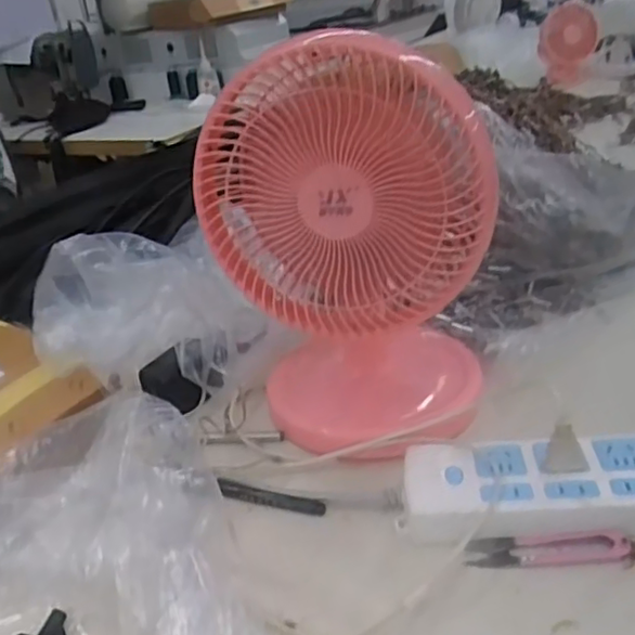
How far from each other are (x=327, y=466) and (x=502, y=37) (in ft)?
6.11

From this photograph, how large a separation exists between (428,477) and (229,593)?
167 mm

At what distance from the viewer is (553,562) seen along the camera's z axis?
0.43 meters

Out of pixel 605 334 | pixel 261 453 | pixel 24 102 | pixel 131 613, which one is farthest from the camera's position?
pixel 24 102

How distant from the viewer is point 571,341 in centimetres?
65.2

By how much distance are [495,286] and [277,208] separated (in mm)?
319

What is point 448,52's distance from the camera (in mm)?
2020

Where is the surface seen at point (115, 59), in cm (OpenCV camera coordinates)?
(-69.9, -89.4, 233.0)

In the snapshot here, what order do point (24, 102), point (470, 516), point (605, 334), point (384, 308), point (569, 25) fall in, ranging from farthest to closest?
point (24, 102), point (569, 25), point (605, 334), point (384, 308), point (470, 516)

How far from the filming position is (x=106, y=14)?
2267 millimetres

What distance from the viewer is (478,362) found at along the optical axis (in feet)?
2.03

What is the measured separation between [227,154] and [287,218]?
63 millimetres

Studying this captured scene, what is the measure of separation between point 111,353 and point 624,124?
3.914 feet

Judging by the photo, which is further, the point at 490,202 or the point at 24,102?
the point at 24,102

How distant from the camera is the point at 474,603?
1.347 ft

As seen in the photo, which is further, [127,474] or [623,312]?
[623,312]

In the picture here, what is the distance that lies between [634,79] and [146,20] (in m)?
1.50

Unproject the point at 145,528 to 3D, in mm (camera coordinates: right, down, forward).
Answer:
(-108, 132, 423)

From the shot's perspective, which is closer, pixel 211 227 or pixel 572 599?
pixel 572 599

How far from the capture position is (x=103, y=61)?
2.36 metres

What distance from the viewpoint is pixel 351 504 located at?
50.2cm

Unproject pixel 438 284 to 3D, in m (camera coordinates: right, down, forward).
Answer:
(0.086, -0.023, 0.478)

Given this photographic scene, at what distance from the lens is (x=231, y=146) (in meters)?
0.48
